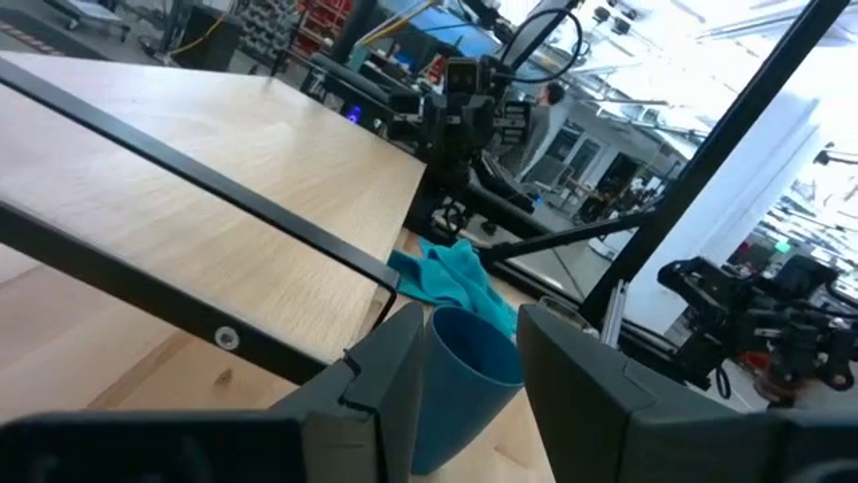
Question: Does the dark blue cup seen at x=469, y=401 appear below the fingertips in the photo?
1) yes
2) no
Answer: 1) yes

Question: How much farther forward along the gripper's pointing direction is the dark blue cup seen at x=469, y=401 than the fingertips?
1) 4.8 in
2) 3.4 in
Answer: 1) 4.8 in

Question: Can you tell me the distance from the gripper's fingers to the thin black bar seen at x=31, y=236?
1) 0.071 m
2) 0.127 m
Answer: 2) 0.127 m

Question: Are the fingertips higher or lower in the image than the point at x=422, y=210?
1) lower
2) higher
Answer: 1) lower

